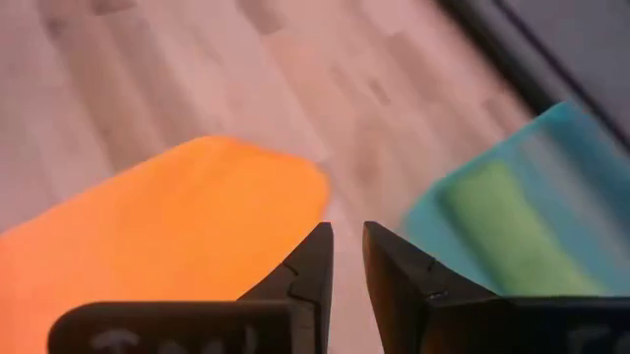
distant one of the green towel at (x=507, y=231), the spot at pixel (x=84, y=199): The green towel at (x=507, y=231)
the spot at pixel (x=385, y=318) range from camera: 8.2 cm
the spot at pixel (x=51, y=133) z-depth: 26.5 cm
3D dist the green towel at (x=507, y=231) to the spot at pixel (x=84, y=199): 33.7 cm
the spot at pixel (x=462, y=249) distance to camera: 29.4 cm
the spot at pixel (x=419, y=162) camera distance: 31.5 cm
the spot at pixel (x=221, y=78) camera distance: 30.9 cm
